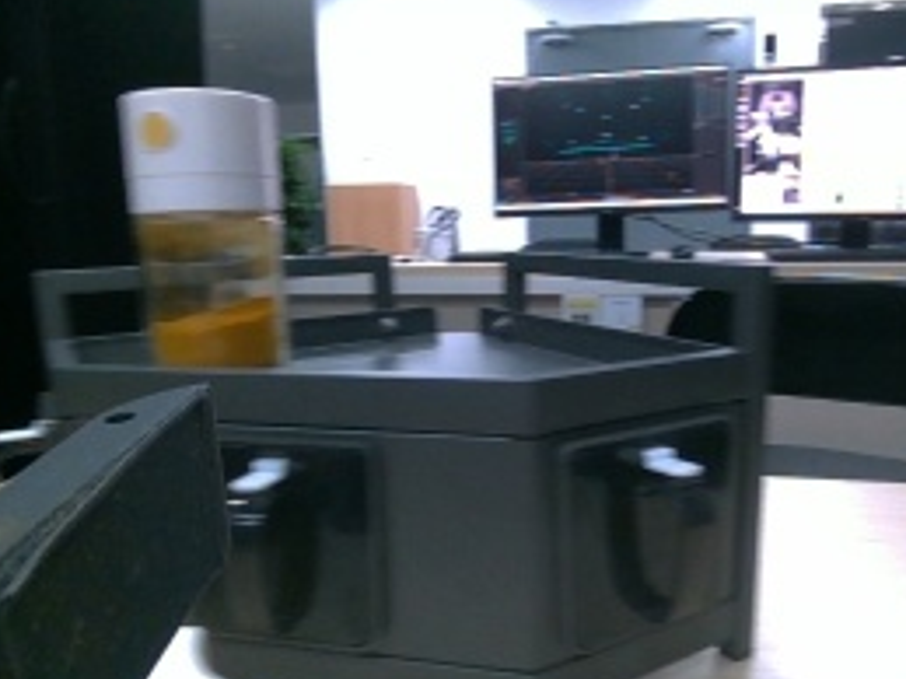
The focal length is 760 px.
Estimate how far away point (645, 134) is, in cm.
194.6
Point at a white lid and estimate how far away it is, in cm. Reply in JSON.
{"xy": [201, 155], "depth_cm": 25.3}
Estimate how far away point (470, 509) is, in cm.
21.9
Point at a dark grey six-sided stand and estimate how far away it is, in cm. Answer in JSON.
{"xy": [477, 484], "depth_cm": 21.7}
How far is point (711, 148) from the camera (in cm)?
191.0
